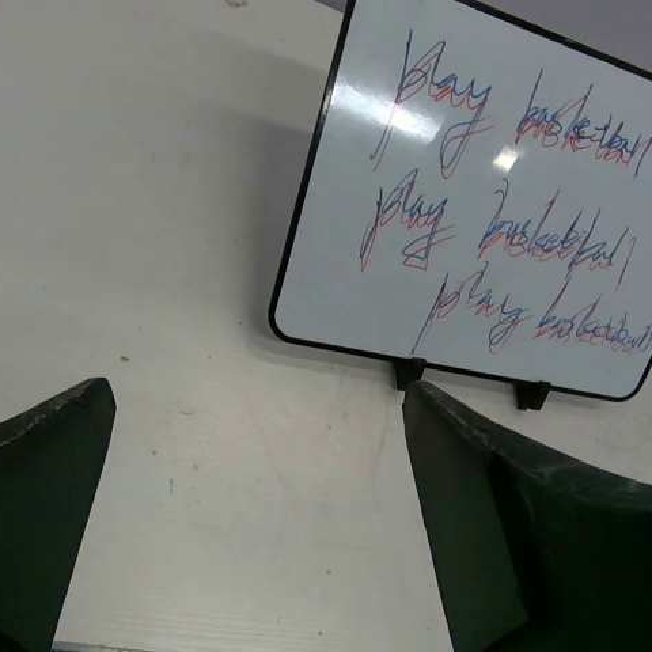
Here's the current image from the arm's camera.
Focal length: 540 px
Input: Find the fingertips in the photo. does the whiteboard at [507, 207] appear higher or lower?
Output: higher
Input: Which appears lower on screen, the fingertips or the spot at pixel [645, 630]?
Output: the spot at pixel [645, 630]
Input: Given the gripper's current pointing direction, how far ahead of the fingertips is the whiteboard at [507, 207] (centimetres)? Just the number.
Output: 29.9
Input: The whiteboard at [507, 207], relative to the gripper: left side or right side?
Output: right
